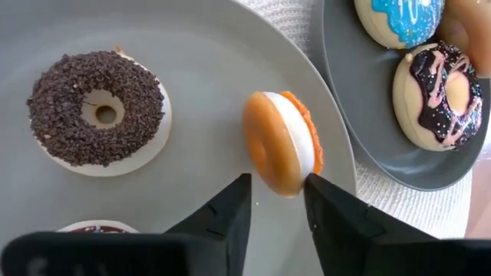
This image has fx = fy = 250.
Which side would I find the blue donut located at (x=403, y=18) on relative to my fingers, left or right? Reply in plain English.
It's right for the blue donut located at (x=403, y=18).

Identify whether the end effector should move up or down in the wrist image to point at the flat chocolate-sprinkled donut located at (x=97, y=113). Reply in plain English.
Move up in the image.

How far apart are the jaw tips and the orange-iced donut located at (x=280, y=142) (cm)? Reply in plain English.
2.1 cm in a straight line.

Starting from the current fingertip position, how should the arm move in the gripper frame to reach the brown pink-drizzled donut located at (x=437, y=96) (cm)? Reply in plain English.
You'd move 12.2 cm to the right, 2.5 cm up and 7.6 cm forward.

Is the flat chocolate-sprinkled donut located at (x=97, y=113) located on the left relative to the gripper in this image?
Yes.

What depth would a depth sensor at the camera report for the flat chocolate-sprinkled donut located at (x=97, y=113) (cm)? Reply in plain English.
Its depth is about 9.4 cm.

